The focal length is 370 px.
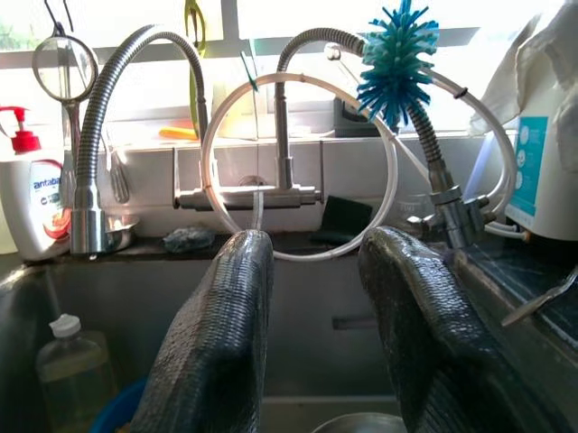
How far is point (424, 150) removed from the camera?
0.974ft

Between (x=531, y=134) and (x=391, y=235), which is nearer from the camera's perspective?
(x=391, y=235)

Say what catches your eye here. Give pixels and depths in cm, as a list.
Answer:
- faucet (284, 116): 42.8 cm

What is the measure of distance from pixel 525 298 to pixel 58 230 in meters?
0.52

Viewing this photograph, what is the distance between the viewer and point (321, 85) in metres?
0.40

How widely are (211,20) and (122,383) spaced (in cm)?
49.7

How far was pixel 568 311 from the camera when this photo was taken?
27.5cm

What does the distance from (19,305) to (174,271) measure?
0.17 metres

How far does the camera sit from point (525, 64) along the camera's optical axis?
1.127 ft

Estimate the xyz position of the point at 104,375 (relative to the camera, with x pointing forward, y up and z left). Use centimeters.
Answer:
(44.2, -20.3, 23.3)

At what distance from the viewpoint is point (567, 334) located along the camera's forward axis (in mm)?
251

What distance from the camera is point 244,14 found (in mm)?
455

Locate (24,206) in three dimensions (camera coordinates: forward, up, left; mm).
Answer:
(420, 9, 315)

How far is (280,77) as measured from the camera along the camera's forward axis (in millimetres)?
407

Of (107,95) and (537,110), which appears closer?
(107,95)

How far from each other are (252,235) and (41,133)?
1.585 ft

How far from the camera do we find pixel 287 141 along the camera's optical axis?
1.423ft

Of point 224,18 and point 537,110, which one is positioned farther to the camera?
point 224,18
